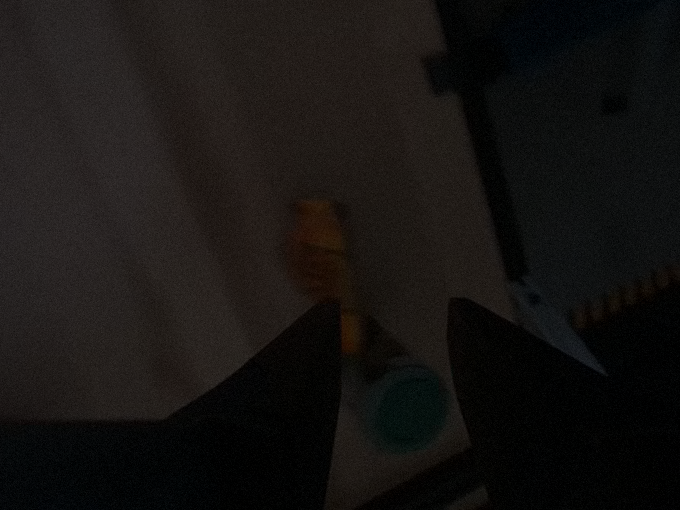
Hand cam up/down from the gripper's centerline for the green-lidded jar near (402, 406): Down.
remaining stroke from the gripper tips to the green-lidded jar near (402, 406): 8.7 cm.
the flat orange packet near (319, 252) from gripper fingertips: 14.0 cm.
